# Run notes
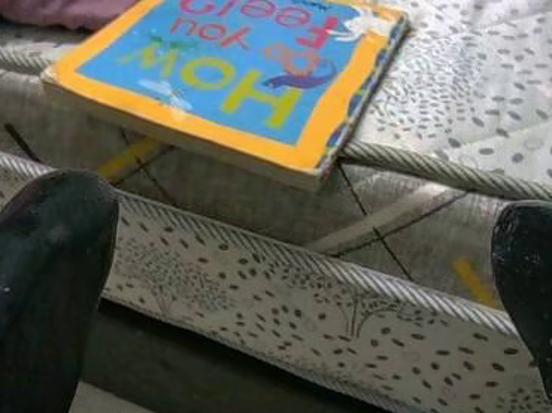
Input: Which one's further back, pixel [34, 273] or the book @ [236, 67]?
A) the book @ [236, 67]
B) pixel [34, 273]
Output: A
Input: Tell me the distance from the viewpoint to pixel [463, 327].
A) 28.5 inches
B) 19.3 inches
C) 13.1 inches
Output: C
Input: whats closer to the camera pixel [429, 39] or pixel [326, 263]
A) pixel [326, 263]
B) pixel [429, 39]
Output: A
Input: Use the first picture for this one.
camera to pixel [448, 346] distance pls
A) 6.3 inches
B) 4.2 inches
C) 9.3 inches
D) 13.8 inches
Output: D
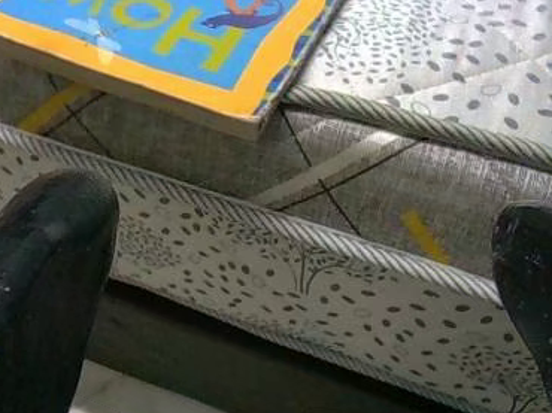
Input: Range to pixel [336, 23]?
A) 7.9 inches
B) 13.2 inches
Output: B
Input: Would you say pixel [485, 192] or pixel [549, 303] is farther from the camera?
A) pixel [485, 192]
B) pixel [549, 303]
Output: A
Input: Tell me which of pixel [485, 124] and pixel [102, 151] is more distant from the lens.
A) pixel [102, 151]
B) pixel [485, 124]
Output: A
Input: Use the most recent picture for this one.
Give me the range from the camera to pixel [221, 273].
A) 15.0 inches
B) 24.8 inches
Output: A
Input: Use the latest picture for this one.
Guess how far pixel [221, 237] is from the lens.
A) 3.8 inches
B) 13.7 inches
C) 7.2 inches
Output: B
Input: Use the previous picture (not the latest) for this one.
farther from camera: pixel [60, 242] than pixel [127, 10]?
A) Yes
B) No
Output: B
